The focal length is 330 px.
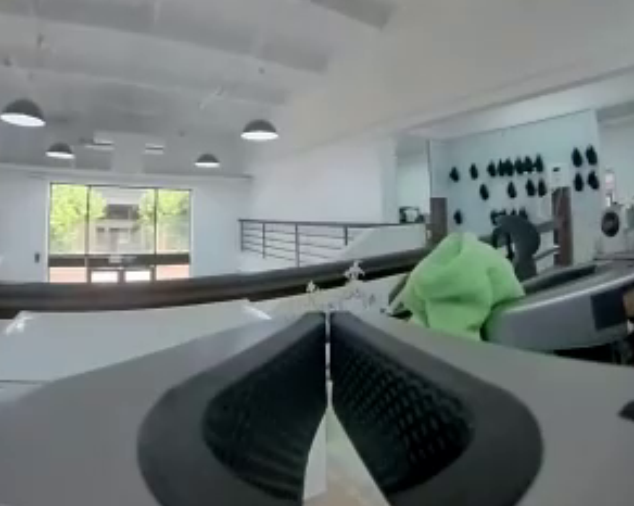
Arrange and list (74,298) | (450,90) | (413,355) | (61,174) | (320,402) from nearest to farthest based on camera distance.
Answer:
(413,355) < (320,402) < (74,298) < (450,90) < (61,174)

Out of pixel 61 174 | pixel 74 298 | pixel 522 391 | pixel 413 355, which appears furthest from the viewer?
pixel 61 174

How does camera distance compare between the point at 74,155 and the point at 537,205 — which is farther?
the point at 74,155

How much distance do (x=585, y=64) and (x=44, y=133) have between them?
774.1 cm

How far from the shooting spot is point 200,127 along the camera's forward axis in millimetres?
5951

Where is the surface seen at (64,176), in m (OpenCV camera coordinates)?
(-4.687, -1.130, 5.131)

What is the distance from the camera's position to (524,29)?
2.333m

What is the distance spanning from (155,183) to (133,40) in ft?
10.136

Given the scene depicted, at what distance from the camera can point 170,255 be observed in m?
6.537

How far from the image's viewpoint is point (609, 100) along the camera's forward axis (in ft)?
9.818

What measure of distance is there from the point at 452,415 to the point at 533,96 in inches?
139.16

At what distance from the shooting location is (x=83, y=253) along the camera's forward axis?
5764 millimetres

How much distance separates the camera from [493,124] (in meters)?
4.324

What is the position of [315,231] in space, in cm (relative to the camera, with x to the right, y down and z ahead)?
(-2.0, -35.3, 552.0)

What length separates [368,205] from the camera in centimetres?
472.5

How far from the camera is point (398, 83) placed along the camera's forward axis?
143.14 inches

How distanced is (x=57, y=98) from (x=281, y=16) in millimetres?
4022

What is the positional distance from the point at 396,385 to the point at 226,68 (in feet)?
17.008

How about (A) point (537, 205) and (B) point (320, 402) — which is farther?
(A) point (537, 205)

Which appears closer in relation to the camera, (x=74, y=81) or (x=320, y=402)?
(x=320, y=402)

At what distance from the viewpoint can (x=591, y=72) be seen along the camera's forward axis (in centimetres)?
201.2

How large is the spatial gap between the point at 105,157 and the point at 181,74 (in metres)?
2.381

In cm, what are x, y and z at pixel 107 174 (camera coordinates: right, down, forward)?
(-396.2, -127.5, 549.0)
